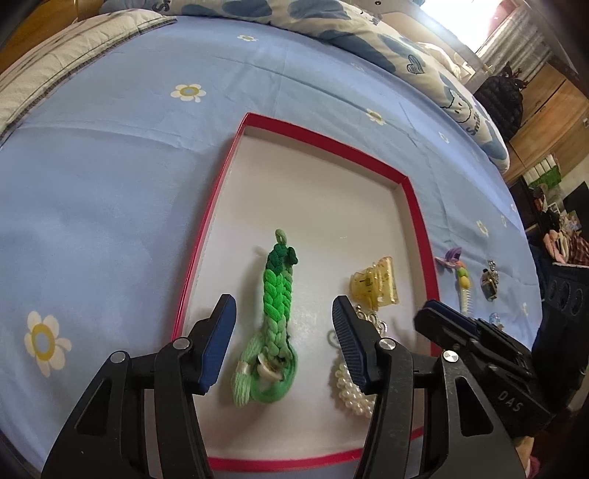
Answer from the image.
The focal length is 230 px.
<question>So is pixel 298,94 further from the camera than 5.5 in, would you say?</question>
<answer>yep</answer>
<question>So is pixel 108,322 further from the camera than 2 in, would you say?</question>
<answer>yep</answer>
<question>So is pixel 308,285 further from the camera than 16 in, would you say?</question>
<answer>nope</answer>
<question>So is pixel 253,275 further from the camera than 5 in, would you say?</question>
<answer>yep</answer>
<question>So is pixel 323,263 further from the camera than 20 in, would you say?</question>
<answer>nope</answer>
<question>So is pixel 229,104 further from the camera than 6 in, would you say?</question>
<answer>yep</answer>
